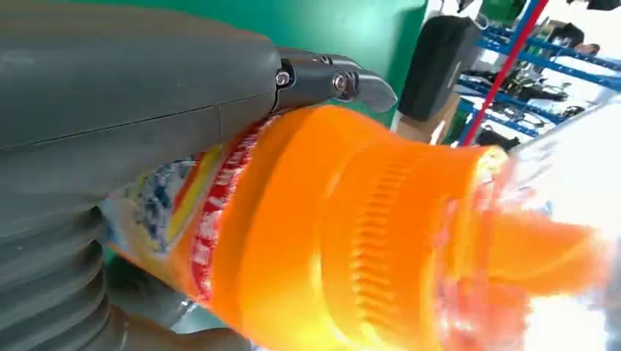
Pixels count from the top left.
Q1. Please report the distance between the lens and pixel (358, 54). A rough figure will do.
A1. The camera is 56 cm from pixel (358, 54).

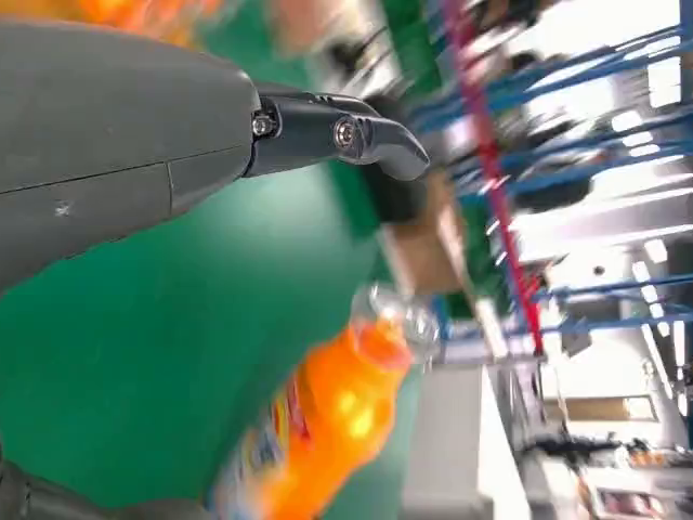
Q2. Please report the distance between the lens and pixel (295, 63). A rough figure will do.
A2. The camera is 64 cm from pixel (295, 63).

